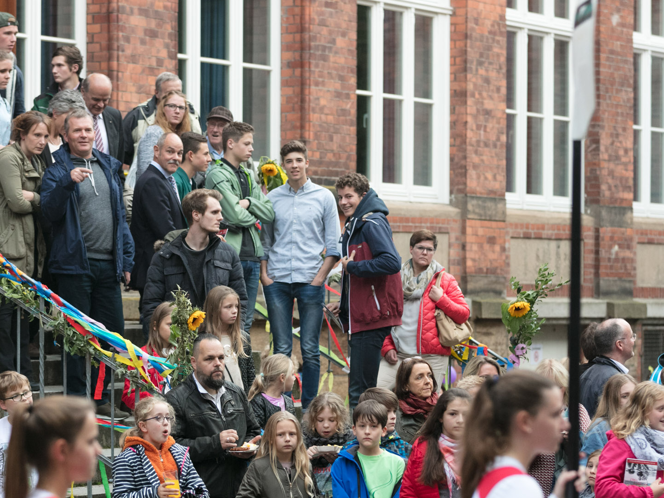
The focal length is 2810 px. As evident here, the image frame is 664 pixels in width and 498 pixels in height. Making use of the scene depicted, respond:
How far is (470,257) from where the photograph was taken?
3257cm

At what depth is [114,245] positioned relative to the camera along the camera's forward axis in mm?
19593

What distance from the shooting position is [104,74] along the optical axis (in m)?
25.5

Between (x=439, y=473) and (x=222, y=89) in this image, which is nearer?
(x=439, y=473)

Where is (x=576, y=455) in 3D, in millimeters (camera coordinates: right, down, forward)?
(751, 636, 8651)

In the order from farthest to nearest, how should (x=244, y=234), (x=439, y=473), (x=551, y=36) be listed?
(x=551, y=36) > (x=244, y=234) > (x=439, y=473)

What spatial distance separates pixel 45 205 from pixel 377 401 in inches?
170

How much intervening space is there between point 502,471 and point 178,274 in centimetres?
1065

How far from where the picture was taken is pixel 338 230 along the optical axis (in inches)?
863

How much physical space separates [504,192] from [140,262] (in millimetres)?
13086

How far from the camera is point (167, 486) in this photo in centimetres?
1492

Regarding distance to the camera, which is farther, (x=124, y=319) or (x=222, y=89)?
(x=222, y=89)

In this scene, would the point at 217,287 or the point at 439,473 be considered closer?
the point at 439,473

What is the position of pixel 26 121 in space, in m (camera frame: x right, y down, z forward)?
(-2.09, -0.88, 19.29)

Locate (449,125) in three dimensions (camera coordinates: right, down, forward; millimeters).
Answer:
(1368, -1440, 32862)

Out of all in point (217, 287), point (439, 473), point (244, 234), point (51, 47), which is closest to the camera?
point (439, 473)

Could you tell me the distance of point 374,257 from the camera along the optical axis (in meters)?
21.2

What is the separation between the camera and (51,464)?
8.38 metres

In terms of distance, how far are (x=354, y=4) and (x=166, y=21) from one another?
3916mm

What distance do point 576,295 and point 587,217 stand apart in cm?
2800

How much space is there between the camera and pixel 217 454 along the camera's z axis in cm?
1608

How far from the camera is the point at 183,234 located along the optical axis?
63.3ft

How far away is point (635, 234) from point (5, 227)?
1939 cm
